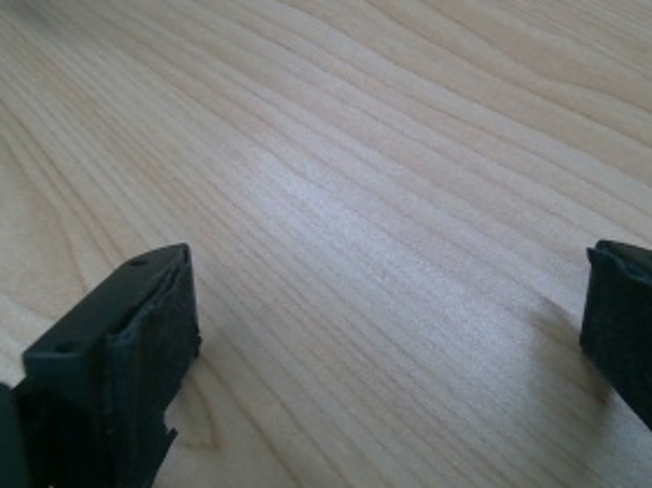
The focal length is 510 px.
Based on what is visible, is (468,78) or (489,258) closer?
(489,258)

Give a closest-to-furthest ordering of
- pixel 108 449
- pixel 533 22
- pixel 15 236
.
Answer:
pixel 108 449
pixel 15 236
pixel 533 22

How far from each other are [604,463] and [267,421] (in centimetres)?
6.3

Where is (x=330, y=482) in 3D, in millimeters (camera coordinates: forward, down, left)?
(92, 43, -1)

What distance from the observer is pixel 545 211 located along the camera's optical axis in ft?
0.38

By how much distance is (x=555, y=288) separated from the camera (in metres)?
0.11

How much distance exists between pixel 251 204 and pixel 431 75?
0.06 m

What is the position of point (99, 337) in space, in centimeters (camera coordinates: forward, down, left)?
(6.1, 1.1, 2.7)

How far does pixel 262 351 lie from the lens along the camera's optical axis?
104 millimetres

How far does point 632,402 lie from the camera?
75mm

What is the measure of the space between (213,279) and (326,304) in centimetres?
2.5

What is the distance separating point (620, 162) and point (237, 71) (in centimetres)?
10.3

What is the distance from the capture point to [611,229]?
114 millimetres

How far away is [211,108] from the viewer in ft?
0.44

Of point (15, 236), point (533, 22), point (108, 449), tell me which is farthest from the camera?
point (533, 22)

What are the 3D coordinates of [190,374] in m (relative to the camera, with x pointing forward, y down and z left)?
(0.102, 0.026, 0.027)

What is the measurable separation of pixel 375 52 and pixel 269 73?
3.0 cm

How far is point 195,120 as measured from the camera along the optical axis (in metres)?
0.13

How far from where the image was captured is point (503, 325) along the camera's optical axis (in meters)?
0.10

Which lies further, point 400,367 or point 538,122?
point 538,122

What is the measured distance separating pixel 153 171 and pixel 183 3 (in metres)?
0.06

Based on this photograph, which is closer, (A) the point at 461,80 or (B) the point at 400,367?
(B) the point at 400,367

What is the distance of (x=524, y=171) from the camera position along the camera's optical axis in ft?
0.40
